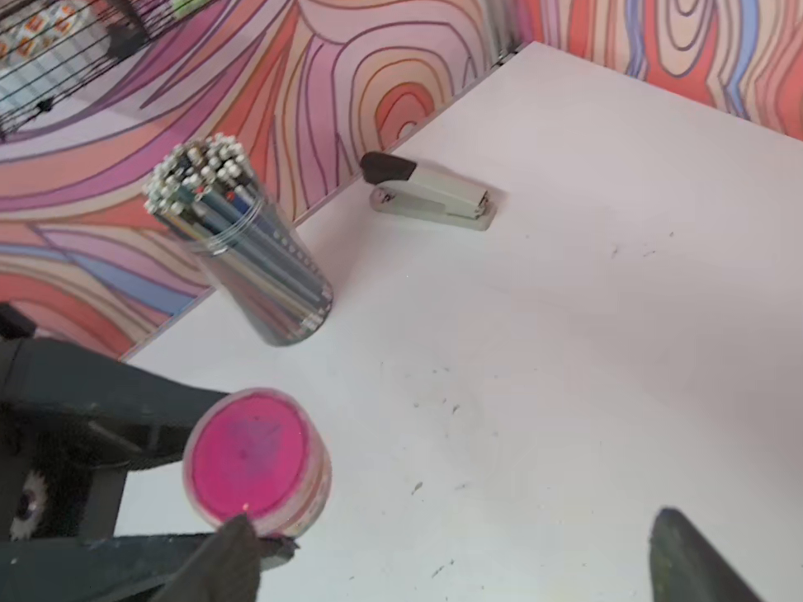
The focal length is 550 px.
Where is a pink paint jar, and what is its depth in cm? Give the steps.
Position in the image: (256, 462)
Opposite edges: (183, 460), (330, 464)
Span in pixels = sqrt((330 - 183)^2 + (464 - 460)^2) = 147 px
Actual span ≈ 3.6 cm
Distance from the camera = focal length * actual span / span in pixels = 550 * 3.6 / 147 = 13.5 cm
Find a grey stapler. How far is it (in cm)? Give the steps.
Position in the image: (415, 190)
Opposite edges: (364, 178), (493, 204)
Span in pixels = sqrt((493 - 364)^2 + (204 - 178)^2) = 132 px
Actual span ≈ 14.6 cm
Distance from the camera = focal length * actual span / span in pixels = 550 * 14.6 / 132 = 60.8 cm
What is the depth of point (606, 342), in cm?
46.2
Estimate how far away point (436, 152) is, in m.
0.682
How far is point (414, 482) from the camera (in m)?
0.428
